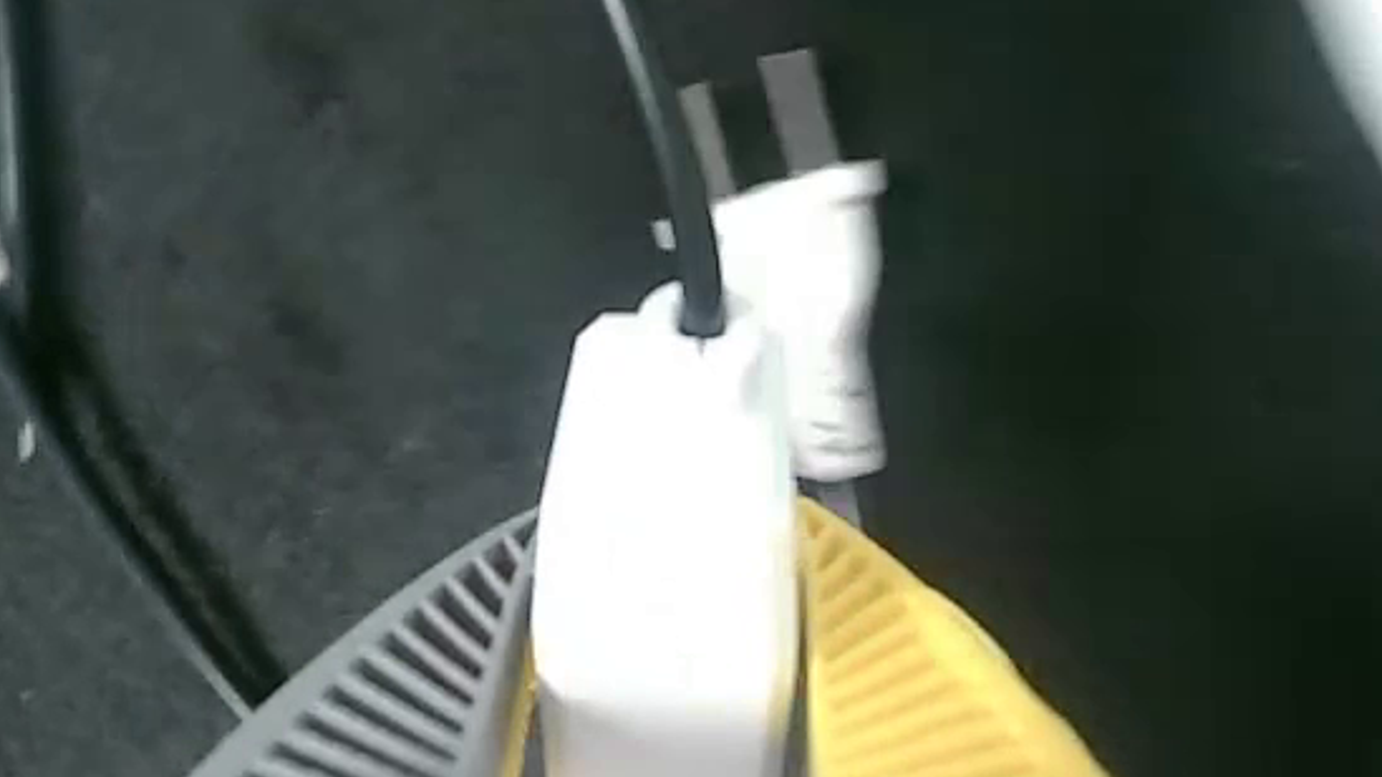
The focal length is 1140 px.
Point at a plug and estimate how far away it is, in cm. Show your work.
Location: (667, 563)
Edge pixels: (535, 587), (795, 587)
Span in pixels = 795 - 535 = 260 px
Actual span ≈ 2.4 cm
Depth = focal length × actual span / span in pixels = 1140 × 2.4 / 260 = 10.5 cm
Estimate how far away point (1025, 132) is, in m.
0.14
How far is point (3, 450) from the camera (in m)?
0.16
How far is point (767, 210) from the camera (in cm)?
13.8
